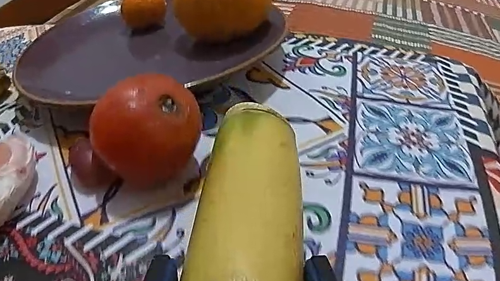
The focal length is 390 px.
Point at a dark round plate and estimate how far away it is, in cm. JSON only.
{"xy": [91, 49], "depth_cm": 27.8}
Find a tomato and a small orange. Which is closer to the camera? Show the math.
Tomato: pixel (147, 120), depth: about 14.7 cm
Small orange: pixel (144, 6), depth: about 28.3 cm
Depths: 14.7 < 28.3
Closer: tomato
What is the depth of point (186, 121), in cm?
15.6
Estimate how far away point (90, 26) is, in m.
0.298
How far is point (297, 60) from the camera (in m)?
0.261
